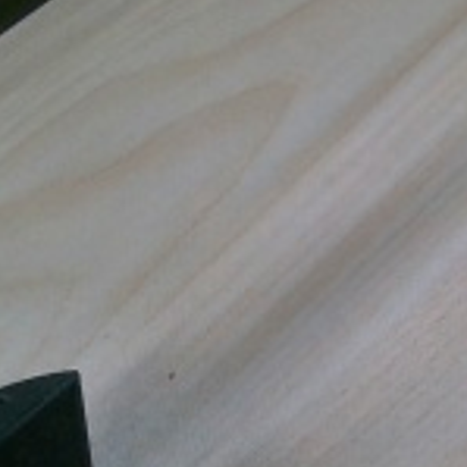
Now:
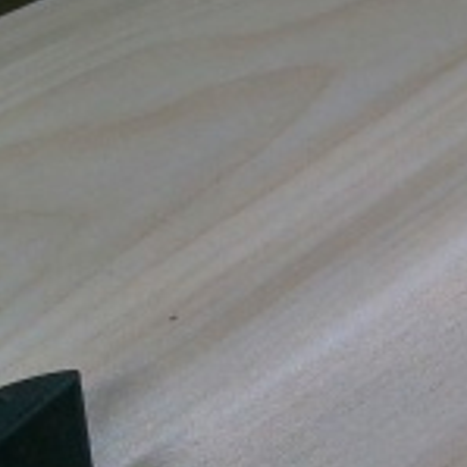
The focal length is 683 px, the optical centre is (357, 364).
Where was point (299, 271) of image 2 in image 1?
[282, 313]
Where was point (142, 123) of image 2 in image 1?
[113, 170]
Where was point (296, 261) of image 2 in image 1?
[278, 303]
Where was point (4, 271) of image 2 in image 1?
[9, 344]
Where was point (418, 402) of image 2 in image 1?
[406, 435]
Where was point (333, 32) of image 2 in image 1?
[289, 41]
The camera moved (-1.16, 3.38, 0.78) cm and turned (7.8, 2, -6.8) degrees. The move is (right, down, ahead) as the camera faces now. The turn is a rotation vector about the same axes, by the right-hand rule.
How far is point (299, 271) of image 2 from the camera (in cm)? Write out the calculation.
In image 1: (282, 313)
Lens distortion: small
Corrected for the turn = (282, 313) rotated by (-7.8, -2, 6.8) degrees = (259, 396)
Shift in y = 396 − 271 = 125 px
Pixels from centre = 396 − 364 = 32 px
Depth = (focal length × move down − pixels from centre × move ahead) / shift = (683 × 3.38 − 32 × 0.78) / 125 = (2308.54 − 24.96) / 125 = 2283.58 / 125 = 18.3 cm
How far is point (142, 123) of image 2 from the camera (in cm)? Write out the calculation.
In image 1: (113, 170)
Lens distortion: small
Corrected for the turn = (113, 170) rotated by (-7.8, -2, 6.8) degrees = (113, 237)
Shift in y = 237 − 123 = 114 px
Pixels from centre = 237 − 364 = -127 px
Depth = (focal length × move down − pixels from centre × move ahead) / shift = (683 × 3.38 − (-127) × 0.78) / 114 = (2308.54 − (-99.06)) / 114 = 2407.6 / 114 = 21.1 cm
